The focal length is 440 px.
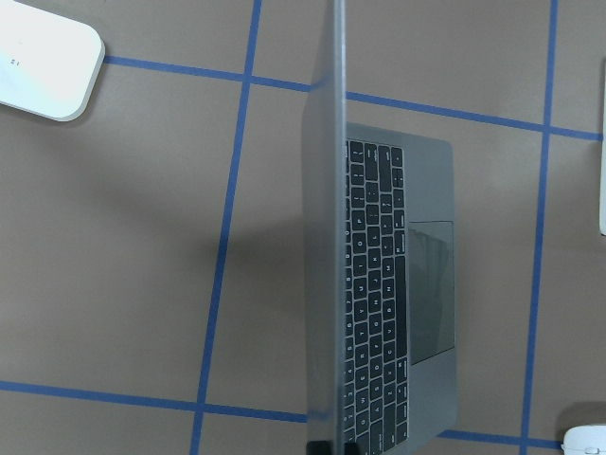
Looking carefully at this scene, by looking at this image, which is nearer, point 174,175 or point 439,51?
point 174,175

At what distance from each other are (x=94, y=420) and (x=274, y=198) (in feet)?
1.081

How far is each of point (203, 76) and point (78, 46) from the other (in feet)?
0.496

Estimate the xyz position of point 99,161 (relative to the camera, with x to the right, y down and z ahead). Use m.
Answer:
(-0.244, -0.081, 0.528)

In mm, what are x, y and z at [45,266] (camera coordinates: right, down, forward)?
(-300, 44, 513)

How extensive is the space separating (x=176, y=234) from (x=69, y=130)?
18.0 centimetres

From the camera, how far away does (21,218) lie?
0.515 metres

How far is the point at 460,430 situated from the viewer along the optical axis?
53.5 cm

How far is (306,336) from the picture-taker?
0.503 metres

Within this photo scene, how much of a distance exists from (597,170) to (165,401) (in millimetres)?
622

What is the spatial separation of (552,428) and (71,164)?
0.672 metres

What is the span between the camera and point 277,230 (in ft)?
1.754

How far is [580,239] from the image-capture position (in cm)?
57.0

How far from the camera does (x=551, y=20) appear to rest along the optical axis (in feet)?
1.954

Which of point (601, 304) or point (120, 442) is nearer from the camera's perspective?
point (120, 442)

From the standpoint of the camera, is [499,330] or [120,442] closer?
[120,442]

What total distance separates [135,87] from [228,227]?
0.678 feet

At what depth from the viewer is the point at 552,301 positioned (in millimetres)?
560

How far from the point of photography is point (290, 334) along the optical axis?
525 mm

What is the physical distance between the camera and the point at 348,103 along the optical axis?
561mm

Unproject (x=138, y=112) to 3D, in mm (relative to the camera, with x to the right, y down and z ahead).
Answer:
(-201, -143, 538)
